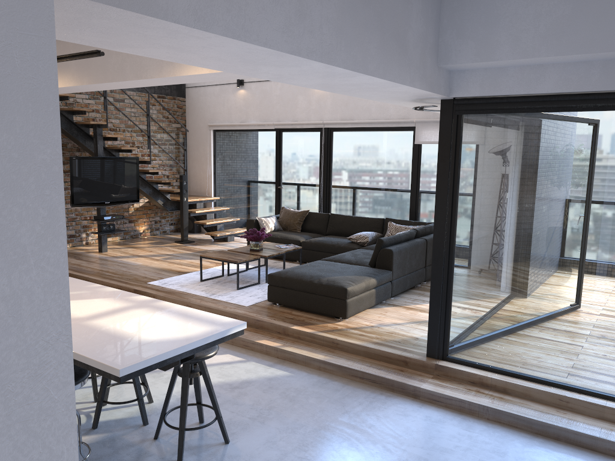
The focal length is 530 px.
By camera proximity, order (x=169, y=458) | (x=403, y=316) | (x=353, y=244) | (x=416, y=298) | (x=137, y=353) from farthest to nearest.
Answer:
1. (x=353, y=244)
2. (x=416, y=298)
3. (x=403, y=316)
4. (x=169, y=458)
5. (x=137, y=353)

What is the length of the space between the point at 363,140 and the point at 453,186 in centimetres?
462

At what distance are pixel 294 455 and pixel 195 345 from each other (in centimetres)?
113

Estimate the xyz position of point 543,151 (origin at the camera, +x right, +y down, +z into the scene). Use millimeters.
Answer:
(1642, -607, 3710)

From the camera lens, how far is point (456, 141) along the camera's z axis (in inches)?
159

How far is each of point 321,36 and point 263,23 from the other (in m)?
0.42

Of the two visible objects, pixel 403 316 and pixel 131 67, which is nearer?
pixel 131 67

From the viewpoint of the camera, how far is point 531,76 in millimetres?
3538

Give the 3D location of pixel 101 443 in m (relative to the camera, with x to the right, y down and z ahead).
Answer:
(-1.30, 1.29, 3.35)

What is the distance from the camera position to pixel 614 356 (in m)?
3.61

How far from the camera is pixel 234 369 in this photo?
4.53 m

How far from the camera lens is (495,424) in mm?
3683

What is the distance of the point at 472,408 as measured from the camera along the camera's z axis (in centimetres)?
380

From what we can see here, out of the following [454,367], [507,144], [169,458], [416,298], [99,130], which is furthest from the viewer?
[99,130]

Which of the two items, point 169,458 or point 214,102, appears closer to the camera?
point 169,458

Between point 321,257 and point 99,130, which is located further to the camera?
point 99,130

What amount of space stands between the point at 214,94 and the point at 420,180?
4.46 metres

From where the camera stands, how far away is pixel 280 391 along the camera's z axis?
414cm

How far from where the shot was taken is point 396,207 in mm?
8354

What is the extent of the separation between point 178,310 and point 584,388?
2843mm

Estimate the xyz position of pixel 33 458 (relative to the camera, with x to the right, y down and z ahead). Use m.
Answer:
(-0.34, 0.28, 0.67)

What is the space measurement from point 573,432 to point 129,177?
7.23 m

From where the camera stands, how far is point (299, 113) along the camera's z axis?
908 cm
